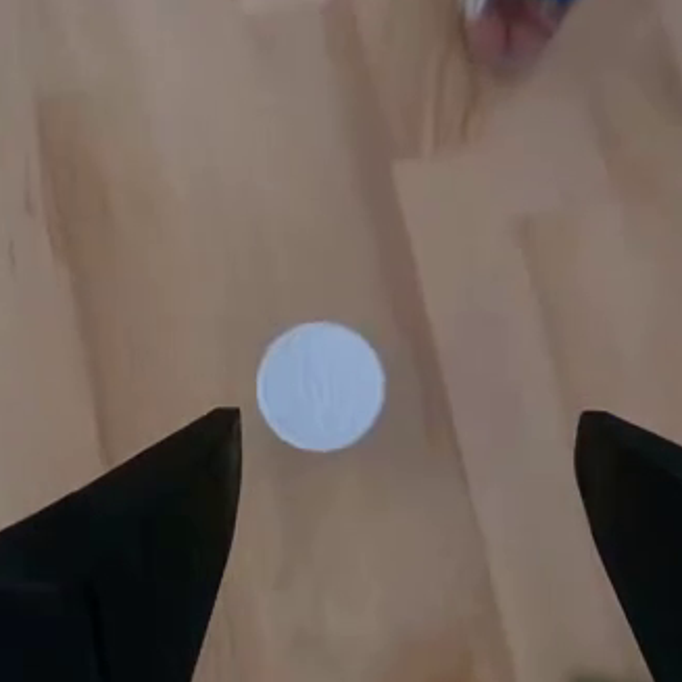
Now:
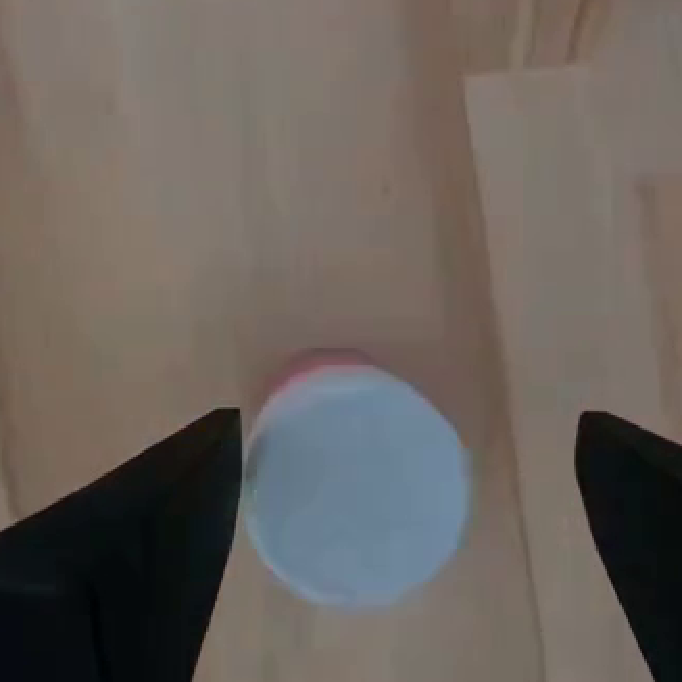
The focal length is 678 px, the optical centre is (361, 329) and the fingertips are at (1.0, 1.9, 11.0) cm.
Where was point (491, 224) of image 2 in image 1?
[418, 256]
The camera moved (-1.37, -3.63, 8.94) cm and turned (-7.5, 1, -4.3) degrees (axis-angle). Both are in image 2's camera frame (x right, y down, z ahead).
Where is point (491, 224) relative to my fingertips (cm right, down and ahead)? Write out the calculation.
Match in image 1: (418, 256)
Lens distortion: small
Corrected for the turn = (418, 256) rotated by (7.5, -1, 4.3) degrees = (416, 169)
Shift in x = 416 - 491 = -75 px
Pixels from centre = 416 - 361 = 55 px
Depth = (focal length * move right - pixels from centre * move ahead) / shift = (678 * (-1.37) - 55 * 8.94) / (-75) = (-928.86 - 491.7) / (-75) = -1420.56 / (-75) = 18.9 cm
Right of the camera = (x - centre x) * depth / focal length = (491 - 361) * 18.9 / 678 = 3.6 cm
Down from the camera = (y - centre y) * depth / focal length = (224 - 329) * 18.9 / 678 = -2.9 cm
Offset = (right, down, depth) - fingertips = (3.6, -2.9, 18.9) - (1.0, 1.9, 11.0) = (2.6, -4.8, 7.9) cm
Between the fingers? no
